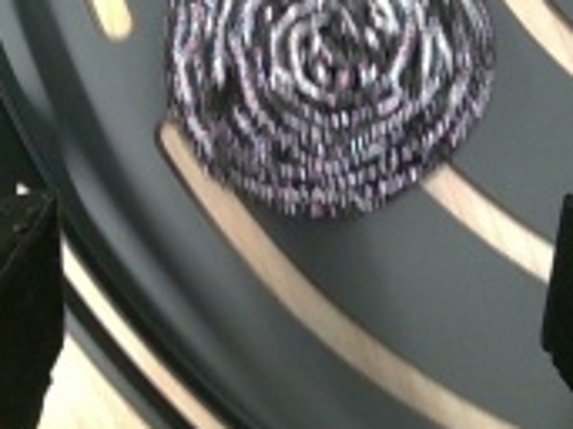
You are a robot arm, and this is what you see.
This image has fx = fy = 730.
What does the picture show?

A round, coiled, shiny silvery-purple scourer lies on a dark grey surface with curved slots, through which a pale wood-like surface shows.

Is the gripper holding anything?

No, the dark fingers at the left and right edges are apart, with nothing held between them.

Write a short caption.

A glittery coiled scourer on a dark slotted tray, seen from above by a gripper camera.

Tell me how far into the scene the spot at 135,145 sits, measured from the camera. Tell me briefly.

161 millimetres.

